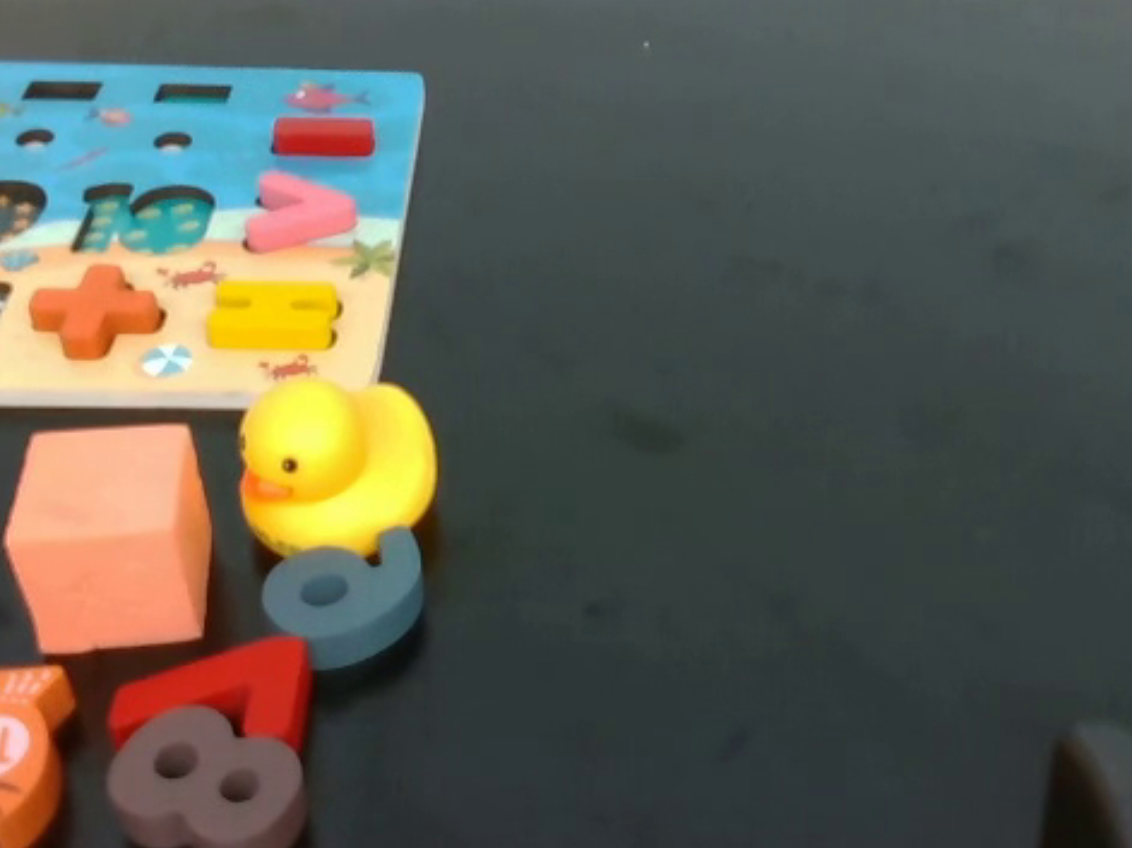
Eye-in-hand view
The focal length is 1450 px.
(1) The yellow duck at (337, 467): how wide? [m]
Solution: 0.045
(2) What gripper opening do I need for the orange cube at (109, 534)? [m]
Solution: 0.046
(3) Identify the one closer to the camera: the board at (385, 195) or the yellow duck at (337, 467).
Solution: yellow duck
